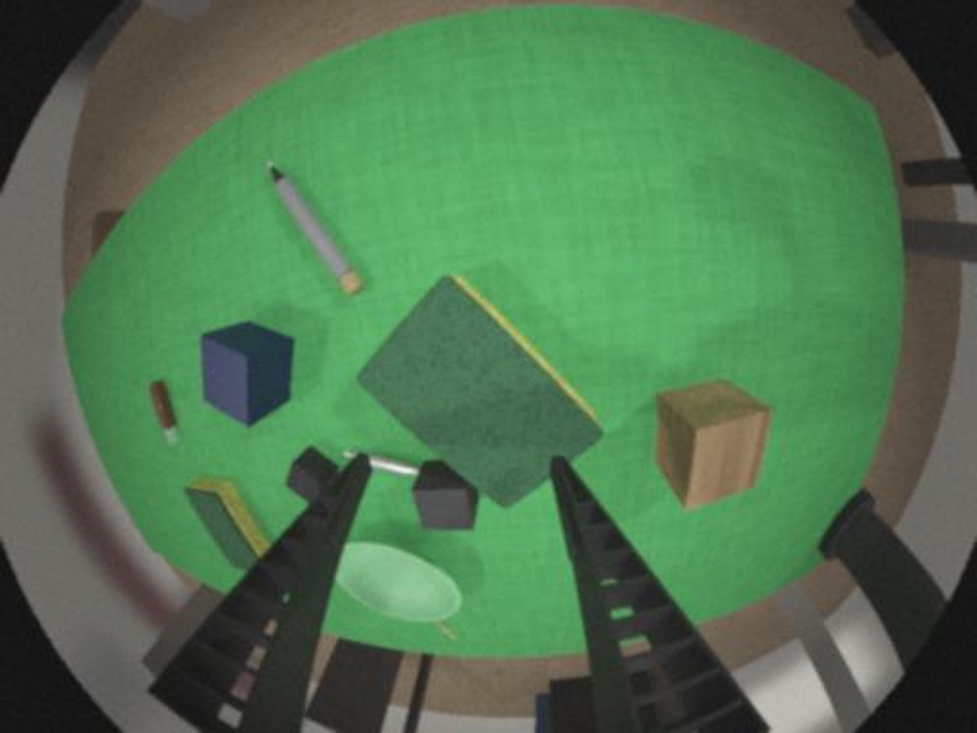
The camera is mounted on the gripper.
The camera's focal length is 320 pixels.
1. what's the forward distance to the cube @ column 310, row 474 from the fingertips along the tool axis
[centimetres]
2.2 centimetres
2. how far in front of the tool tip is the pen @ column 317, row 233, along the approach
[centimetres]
5.1 centimetres
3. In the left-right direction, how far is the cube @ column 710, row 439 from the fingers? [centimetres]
right: 10.1 centimetres
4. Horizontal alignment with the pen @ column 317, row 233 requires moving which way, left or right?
left
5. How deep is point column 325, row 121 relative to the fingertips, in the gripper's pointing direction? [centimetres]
7.0 centimetres
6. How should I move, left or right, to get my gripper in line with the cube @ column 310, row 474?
left
